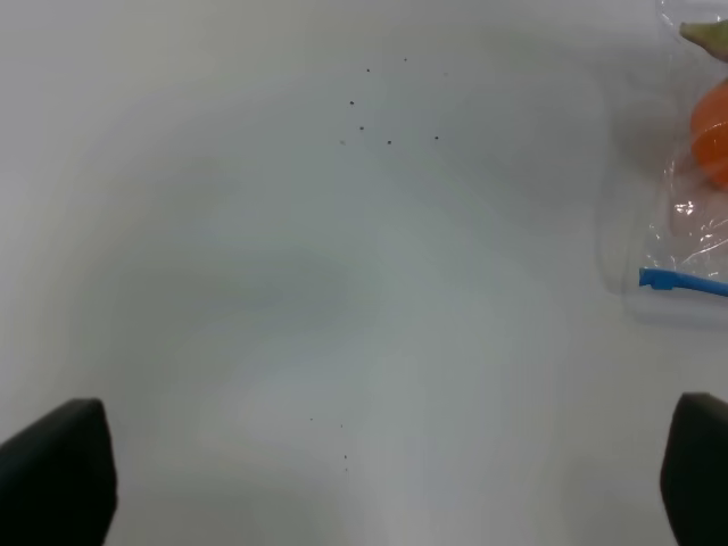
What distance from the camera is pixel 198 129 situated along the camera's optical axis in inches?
19.20

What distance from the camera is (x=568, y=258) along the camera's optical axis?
0.42 metres

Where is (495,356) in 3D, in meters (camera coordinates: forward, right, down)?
(0.389, 0.074, 0.049)

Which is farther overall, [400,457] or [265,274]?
[265,274]

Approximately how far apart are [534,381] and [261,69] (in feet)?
1.00

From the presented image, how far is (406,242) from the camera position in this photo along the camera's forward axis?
0.43 m

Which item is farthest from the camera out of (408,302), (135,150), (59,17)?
(59,17)

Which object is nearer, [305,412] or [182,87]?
[305,412]

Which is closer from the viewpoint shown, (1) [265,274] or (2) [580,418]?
(2) [580,418]

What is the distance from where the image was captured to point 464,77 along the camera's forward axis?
0.51 metres

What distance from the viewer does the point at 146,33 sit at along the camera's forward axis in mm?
543

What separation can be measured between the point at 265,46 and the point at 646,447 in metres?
0.39

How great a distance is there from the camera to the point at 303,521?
0.34 meters

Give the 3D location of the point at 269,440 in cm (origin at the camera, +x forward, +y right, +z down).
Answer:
(36.6, -5.0, 9.0)

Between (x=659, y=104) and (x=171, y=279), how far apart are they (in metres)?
0.35

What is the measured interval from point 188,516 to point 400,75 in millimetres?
334

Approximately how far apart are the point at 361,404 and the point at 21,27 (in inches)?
16.29

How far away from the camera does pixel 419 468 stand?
35.6 centimetres

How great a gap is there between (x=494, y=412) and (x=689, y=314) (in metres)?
0.13

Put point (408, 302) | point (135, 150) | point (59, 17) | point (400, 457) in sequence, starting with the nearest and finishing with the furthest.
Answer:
point (400, 457) < point (408, 302) < point (135, 150) < point (59, 17)

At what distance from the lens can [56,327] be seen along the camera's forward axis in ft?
1.33

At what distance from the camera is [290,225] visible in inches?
17.35

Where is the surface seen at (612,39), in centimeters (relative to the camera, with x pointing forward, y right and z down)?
(52.9, 18.9, -17.4)
